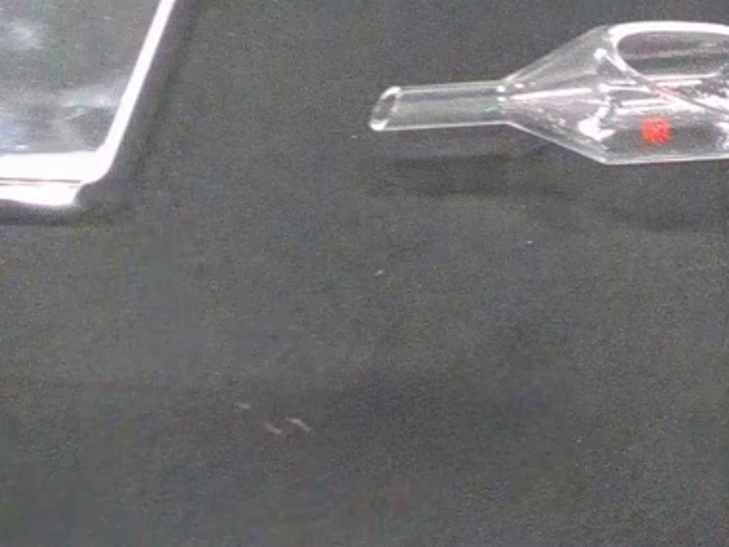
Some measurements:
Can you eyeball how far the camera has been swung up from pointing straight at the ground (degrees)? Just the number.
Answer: 36
